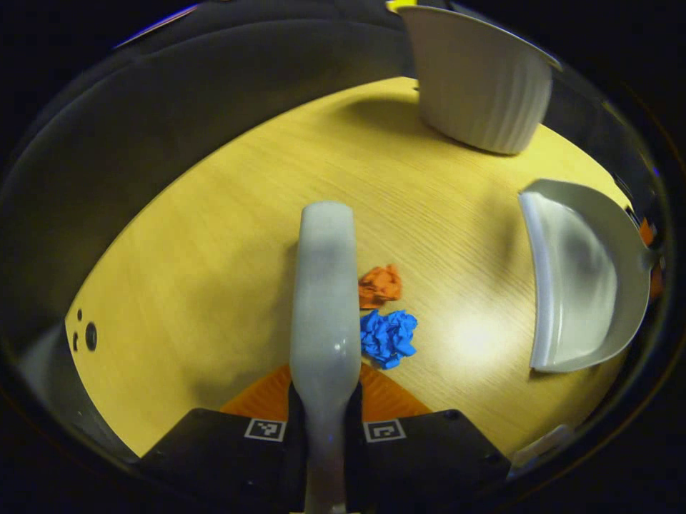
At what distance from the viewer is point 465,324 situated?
0.161 metres

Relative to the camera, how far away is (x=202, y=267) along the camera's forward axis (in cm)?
20.7

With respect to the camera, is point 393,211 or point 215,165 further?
point 215,165

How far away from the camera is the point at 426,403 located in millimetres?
133

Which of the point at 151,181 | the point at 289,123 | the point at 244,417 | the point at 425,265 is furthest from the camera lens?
the point at 289,123

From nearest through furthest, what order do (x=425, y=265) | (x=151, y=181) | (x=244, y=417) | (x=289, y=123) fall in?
(x=244, y=417), (x=425, y=265), (x=151, y=181), (x=289, y=123)

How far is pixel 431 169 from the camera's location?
0.242 meters

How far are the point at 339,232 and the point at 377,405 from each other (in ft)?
0.366

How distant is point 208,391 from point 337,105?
1.722 feet

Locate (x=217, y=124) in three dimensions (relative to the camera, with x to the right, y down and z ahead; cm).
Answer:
(-18.9, -23.9, 26.0)

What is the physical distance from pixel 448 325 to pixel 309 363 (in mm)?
121

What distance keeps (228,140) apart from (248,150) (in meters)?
0.061

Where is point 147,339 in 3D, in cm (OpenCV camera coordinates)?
(-21.7, 10.6, 17.0)

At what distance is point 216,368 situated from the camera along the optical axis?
15.7 cm

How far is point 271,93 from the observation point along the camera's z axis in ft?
0.910

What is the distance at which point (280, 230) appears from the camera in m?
0.218

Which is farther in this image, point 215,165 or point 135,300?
point 215,165

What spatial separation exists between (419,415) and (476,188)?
25.8 cm

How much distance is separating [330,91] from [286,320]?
504mm

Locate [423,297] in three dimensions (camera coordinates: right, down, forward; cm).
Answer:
(6.6, 3.7, 17.6)

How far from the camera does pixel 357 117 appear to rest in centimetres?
31.6

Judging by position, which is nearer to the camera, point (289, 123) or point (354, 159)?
point (354, 159)

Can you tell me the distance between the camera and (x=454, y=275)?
0.596 ft
